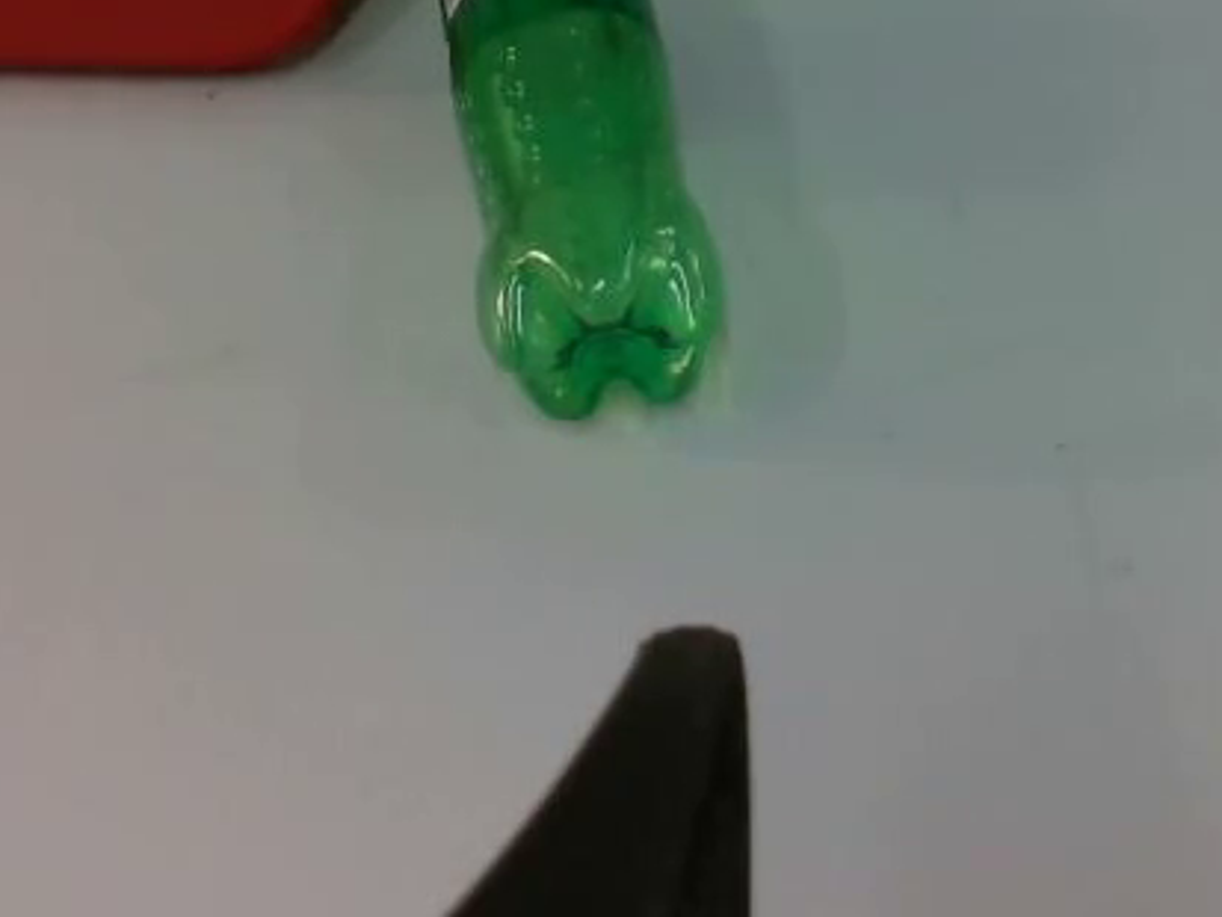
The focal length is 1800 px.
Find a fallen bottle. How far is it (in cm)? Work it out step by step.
Position in the image: (560, 105)
Edges: (453, 100), (667, 71)
Size in the image = sqrt((667 - 453)**2 + (100 - 71)**2) = 216 px
Real size ~ 6.0 cm
Distance = focal length * real size / size in the image = 1800 * 6.0 / 216 = 50.0 cm
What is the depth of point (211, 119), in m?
0.55
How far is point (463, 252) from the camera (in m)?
0.51
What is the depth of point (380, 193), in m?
0.53
